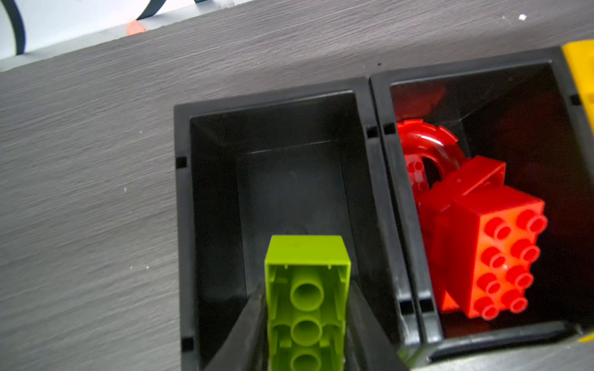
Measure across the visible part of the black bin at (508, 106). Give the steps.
Physical size ≈ 18.1 cm
Edges: (473, 60), (524, 343)
Size in the image = √((524 − 473)² + (343 − 60)²) = 288 px
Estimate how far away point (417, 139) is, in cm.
18.2
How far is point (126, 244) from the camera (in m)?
0.19
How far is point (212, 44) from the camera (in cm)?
22.6
